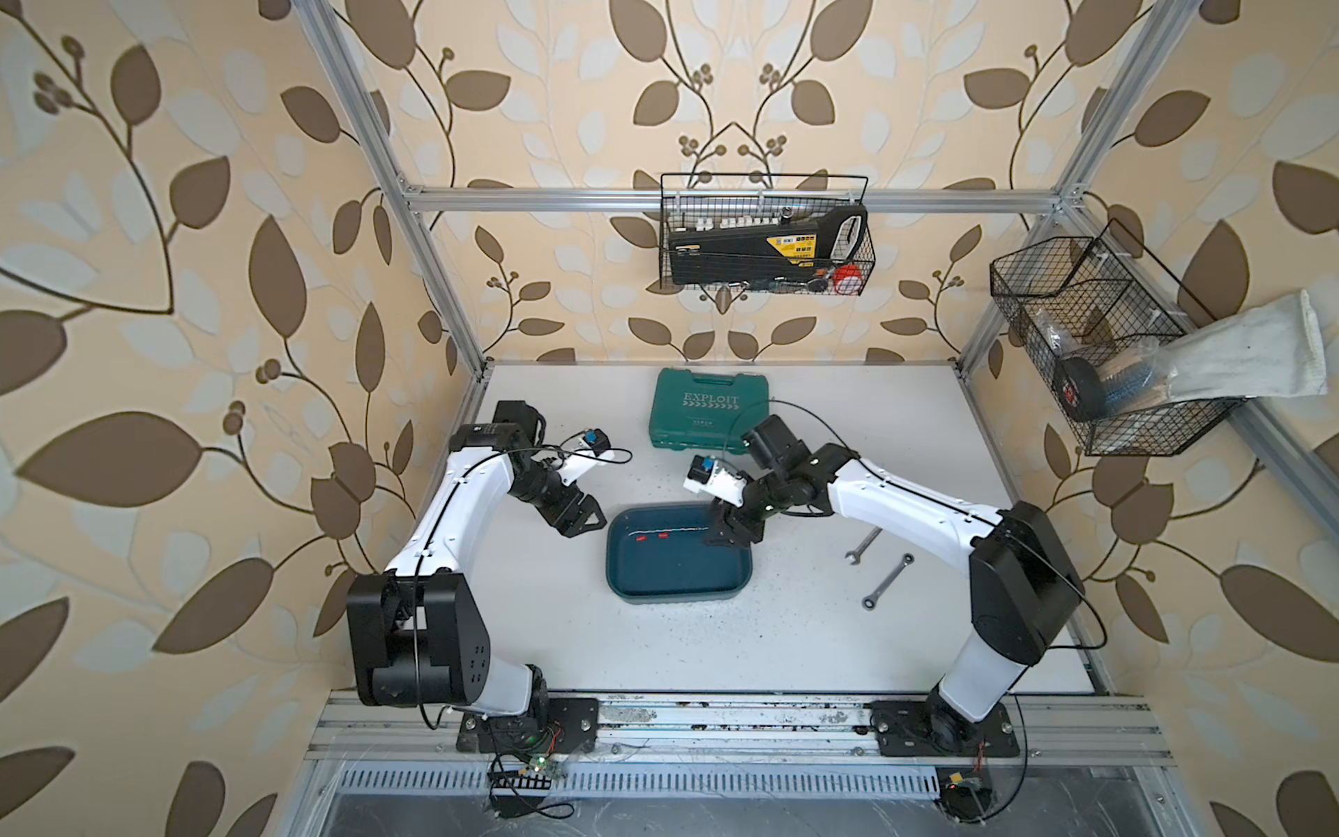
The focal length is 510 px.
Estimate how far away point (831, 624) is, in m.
0.85
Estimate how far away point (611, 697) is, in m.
0.78
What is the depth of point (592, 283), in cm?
109.5
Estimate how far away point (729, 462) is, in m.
0.74
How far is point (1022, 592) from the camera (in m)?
0.46
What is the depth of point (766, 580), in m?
0.90
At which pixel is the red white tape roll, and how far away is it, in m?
(848, 277), 0.875 m
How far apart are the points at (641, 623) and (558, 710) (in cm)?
17.3
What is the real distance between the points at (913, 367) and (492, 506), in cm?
103.6
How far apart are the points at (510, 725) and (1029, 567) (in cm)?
66.6
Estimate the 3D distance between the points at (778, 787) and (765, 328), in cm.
85.9
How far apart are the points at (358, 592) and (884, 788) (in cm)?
71.8
